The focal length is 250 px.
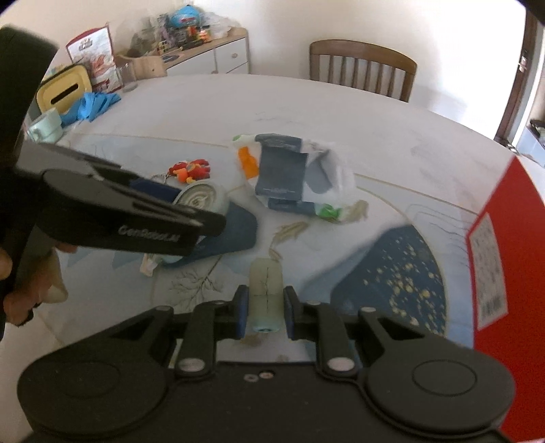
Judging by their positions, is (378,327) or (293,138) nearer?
(378,327)

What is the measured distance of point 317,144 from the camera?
0.641 ft

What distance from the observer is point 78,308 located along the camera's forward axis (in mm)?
178

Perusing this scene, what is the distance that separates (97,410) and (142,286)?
0.575 ft

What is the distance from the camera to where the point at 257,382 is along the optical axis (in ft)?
0.166

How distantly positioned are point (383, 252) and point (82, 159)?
255 millimetres

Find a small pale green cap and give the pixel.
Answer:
(265, 295)

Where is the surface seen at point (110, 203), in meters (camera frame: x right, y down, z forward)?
(-0.065, -0.012, 0.090)

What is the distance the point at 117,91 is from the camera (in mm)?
581

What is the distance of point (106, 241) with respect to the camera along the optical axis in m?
0.092

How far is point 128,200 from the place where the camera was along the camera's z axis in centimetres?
10.4

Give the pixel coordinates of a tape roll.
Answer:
[46, 124]

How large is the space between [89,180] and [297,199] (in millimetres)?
159

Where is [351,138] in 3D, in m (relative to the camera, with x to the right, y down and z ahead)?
(0.117, -0.129, 0.319)

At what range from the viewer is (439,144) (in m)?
0.316

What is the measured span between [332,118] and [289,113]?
0.068 metres

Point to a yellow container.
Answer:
[65,92]

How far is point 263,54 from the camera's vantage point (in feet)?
3.316

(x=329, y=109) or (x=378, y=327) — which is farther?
(x=329, y=109)

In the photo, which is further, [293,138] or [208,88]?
[208,88]
